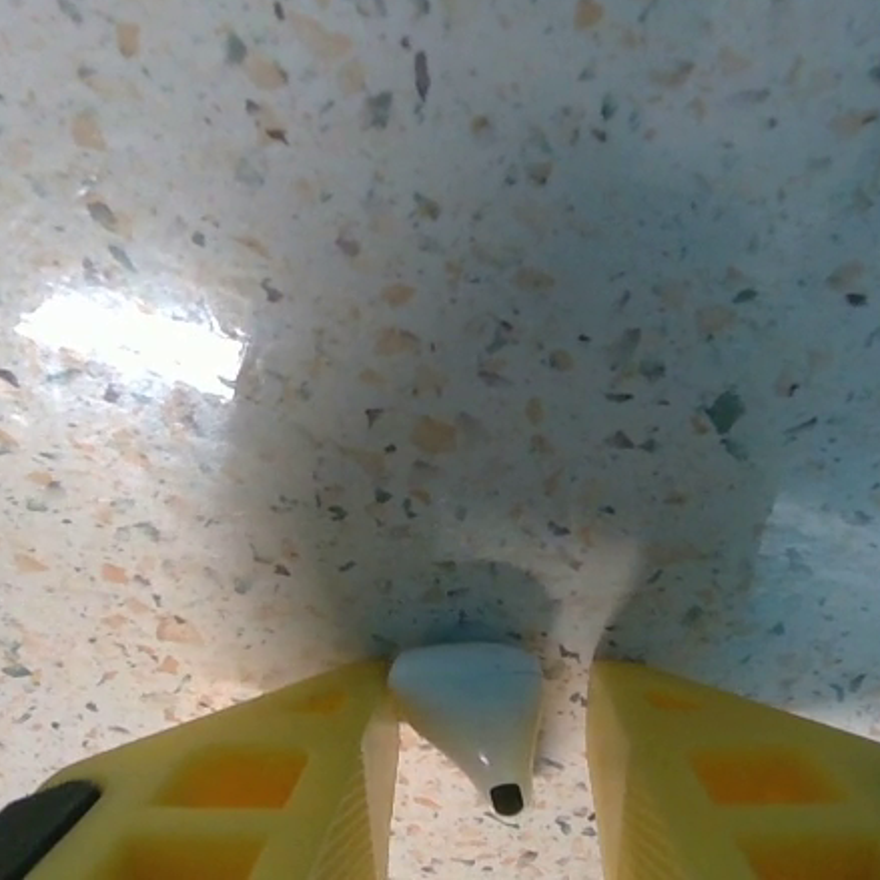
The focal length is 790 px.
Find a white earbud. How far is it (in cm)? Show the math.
Location: (474, 706)
Endpoints: (405, 720), (537, 733)
Span in pixels = √((537 − 405)² + (733 − 720)²) = 133 px
Physical span ≈ 1.4 cm
Distance = focal length × physical span ÷ span in pixels = 790 × 1.4 ÷ 133 = 8.3 cm
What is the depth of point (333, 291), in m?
0.067
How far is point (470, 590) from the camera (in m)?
0.085
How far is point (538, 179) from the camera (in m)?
0.062
